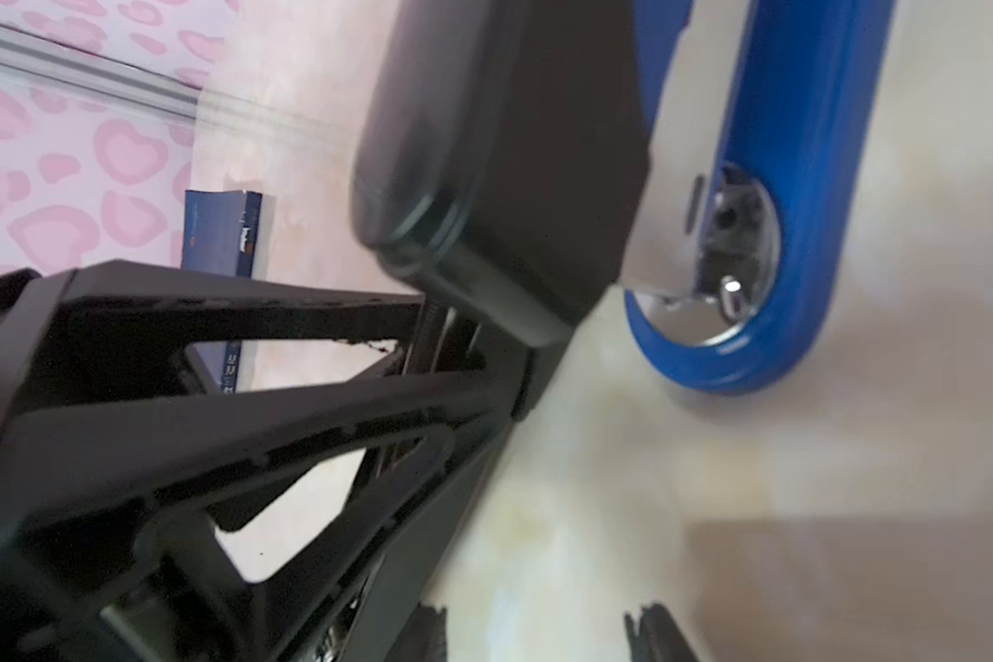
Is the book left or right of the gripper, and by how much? left: 22.0 centimetres
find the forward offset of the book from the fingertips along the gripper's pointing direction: 33.9 centimetres
